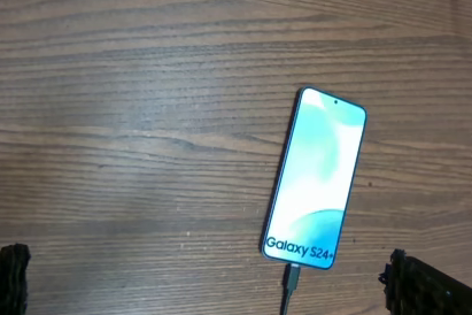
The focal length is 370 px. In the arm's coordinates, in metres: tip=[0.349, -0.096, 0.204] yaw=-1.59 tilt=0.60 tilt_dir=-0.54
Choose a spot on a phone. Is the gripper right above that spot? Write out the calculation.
Phone: at (314, 181)
Spot straight below the gripper: (126, 195)
Error right in the image ≈ 0.165 m
Error up in the image ≈ 0.011 m
Image right, in the arm's axes = (cos(yaw), sin(yaw)) = (cos(-1.59), sin(-1.59)) = (-0.019, -1.000)
Image up, in the arm's axes = (-sin(yaw), cos(yaw)) = (1.000, -0.019)
Move = error right × image right + error up × image up = 0.165 × (-0.019, -1.000) + 0.011 × (1.000, -0.019) = (0.008, -0.165) m
Goal = tip + move = (0.349, -0.096) + (0.008, -0.165) = (0.357, -0.261) m
Distance to move = √(0.008² + (-0.165)²) = 0.165 m
Lined up (within 0.02 m)? 0.165 ≥ 0.02, so no
